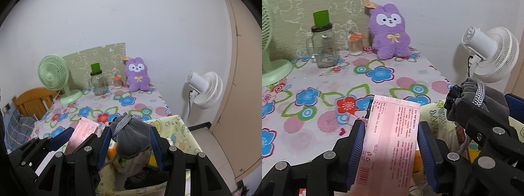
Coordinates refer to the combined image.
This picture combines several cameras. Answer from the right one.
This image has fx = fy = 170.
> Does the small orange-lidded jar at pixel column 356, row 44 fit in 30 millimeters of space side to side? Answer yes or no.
No
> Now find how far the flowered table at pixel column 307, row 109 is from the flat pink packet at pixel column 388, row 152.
320 millimeters
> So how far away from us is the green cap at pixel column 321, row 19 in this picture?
450 millimeters
